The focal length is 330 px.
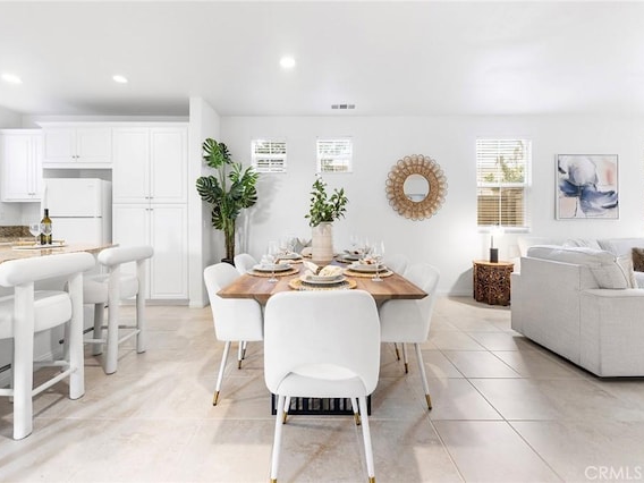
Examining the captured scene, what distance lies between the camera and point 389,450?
5.39 ft

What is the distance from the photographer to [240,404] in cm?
208

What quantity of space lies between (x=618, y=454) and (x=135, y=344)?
11.6 feet

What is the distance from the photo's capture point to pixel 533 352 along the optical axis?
2.99 meters

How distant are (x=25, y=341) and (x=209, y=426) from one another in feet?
3.46

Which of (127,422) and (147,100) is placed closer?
(127,422)

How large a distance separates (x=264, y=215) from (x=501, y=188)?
3773mm

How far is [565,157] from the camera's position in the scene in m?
5.29

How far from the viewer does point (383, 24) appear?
8.94 feet

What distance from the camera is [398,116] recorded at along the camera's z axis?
5.21 metres

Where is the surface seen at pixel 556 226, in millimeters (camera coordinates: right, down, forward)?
(3629, -238, 5270)

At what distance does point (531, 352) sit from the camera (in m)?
2.98

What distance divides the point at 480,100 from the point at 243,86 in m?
3.11

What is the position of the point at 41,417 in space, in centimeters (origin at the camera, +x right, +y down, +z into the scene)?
(-162, 102, 187)

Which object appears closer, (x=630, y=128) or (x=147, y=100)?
(x=147, y=100)

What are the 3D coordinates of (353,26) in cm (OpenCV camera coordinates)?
(25, -177, 275)

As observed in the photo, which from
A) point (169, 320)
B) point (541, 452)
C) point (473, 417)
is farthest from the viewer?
point (169, 320)

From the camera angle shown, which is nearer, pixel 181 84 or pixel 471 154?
pixel 181 84

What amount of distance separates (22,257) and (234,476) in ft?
5.63

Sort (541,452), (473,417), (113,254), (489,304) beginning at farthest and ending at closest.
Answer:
(489,304)
(113,254)
(473,417)
(541,452)

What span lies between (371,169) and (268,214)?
1773 mm

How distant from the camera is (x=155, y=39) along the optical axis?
291 centimetres

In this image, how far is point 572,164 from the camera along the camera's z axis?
5.28 metres
